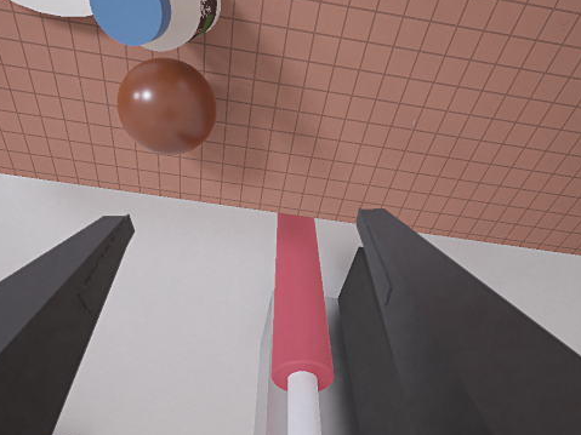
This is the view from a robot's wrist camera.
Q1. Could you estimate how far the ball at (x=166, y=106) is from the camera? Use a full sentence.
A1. The distance between the lens and the ball at (x=166, y=106) is 0.181 m.

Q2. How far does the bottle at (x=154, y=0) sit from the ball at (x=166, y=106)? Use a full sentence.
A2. The vector from the ball at (x=166, y=106) to the bottle at (x=154, y=0) has a length of 0.070 m.

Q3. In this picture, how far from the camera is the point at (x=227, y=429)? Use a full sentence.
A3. In this image, the depth of the point at (x=227, y=429) is roughly 2.186 m.

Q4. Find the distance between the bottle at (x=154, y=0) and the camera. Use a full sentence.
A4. From where the picture was taken, the bottle at (x=154, y=0) is about 0.117 m away.

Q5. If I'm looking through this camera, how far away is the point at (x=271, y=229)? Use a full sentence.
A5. The depth at the point at (x=271, y=229) is 1.132 m.

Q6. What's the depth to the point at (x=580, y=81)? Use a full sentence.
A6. The range from the camera to the point at (x=580, y=81) is 0.238 m.

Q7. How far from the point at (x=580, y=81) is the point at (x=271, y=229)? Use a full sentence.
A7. The actual distance between the point at (x=271, y=229) and the point at (x=580, y=81) is close to 0.950 m.

